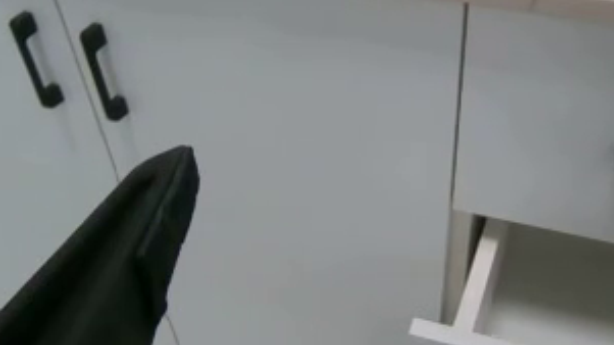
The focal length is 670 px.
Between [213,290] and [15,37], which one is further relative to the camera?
[213,290]

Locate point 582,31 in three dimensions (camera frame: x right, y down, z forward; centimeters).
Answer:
(20.2, -10.4, 47.1)

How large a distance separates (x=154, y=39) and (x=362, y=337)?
412mm

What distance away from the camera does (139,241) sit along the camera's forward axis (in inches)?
4.23

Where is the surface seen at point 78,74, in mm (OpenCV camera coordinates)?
(-222, -95, 707)

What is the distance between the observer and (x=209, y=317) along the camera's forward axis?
2.941ft

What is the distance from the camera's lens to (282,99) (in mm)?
622

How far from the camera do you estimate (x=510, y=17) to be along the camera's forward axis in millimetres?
487

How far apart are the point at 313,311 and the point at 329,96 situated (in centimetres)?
31.0

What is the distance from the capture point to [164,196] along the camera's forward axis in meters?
0.117

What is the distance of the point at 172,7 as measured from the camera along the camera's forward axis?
1.995ft

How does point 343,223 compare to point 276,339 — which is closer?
point 343,223

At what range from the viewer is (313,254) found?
29.11 inches

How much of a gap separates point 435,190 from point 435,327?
0.473 feet

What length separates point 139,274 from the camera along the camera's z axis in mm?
106

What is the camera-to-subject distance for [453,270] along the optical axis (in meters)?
0.679

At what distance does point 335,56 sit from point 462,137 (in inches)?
5.07

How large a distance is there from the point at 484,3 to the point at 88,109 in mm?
438

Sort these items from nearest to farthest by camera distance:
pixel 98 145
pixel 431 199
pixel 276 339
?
pixel 431 199, pixel 98 145, pixel 276 339

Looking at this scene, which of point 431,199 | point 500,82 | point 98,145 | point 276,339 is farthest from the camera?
point 276,339

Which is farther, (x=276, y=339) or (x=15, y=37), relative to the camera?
(x=276, y=339)

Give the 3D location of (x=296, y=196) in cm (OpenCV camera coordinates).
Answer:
(-0.8, 2.6, 69.3)

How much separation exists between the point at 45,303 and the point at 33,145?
76.5 centimetres
